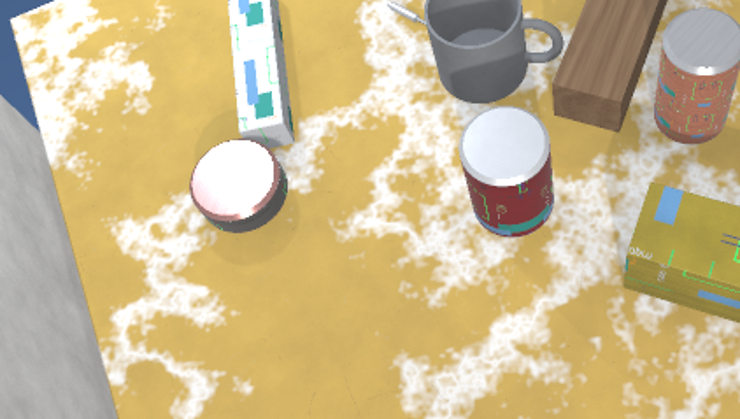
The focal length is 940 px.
farther from camera (the box located at (260, 62) vs the can located at (697, 74)) = box
depth reading for pixel (614, 16) (mm) = 843
pixel (276, 55) observed depth (mm) = 922
